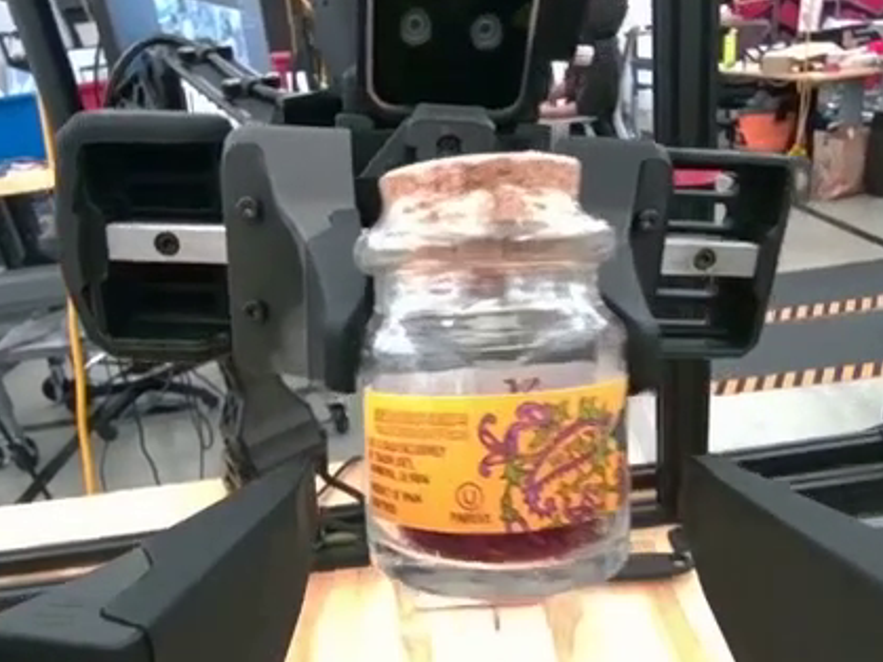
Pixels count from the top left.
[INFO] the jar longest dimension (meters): 0.059
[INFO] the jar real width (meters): 0.037
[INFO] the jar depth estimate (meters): 0.087
